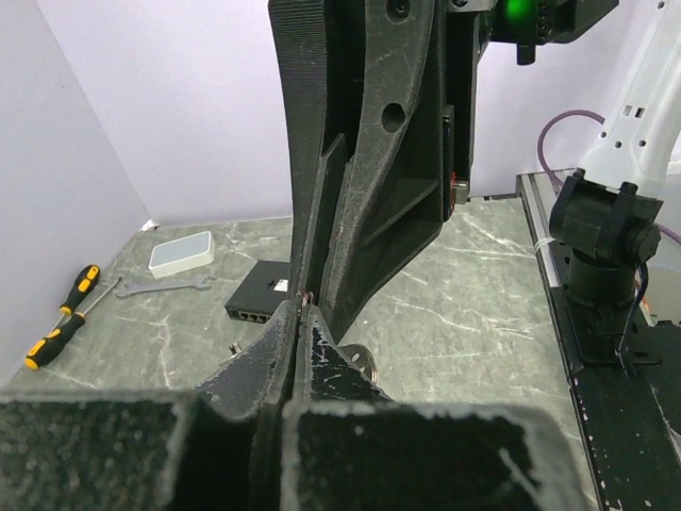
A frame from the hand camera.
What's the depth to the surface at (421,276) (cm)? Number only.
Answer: 62.0
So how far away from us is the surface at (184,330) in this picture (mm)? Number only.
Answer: 626
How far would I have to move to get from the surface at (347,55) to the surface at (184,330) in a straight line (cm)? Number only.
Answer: 54.2
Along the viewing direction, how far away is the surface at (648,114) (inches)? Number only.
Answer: 15.8
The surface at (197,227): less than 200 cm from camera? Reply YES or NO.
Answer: YES
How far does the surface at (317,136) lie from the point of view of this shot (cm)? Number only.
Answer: 16.3
